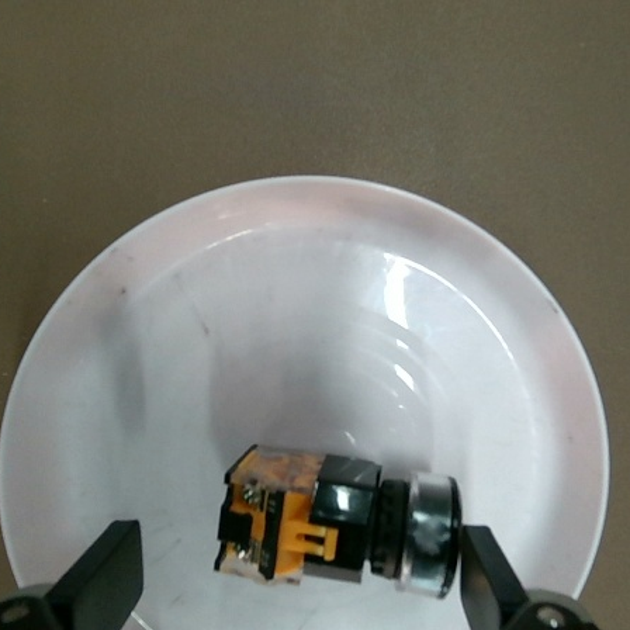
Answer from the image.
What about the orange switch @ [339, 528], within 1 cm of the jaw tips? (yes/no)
No

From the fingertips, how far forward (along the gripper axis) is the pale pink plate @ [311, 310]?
~1.9 cm

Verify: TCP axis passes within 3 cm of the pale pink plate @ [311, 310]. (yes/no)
No

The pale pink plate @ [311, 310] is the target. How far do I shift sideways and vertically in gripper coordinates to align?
Right: 0.1 cm and up: 6.8 cm

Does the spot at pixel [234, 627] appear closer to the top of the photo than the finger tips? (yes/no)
No

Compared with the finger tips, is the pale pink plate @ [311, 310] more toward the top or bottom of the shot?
Top

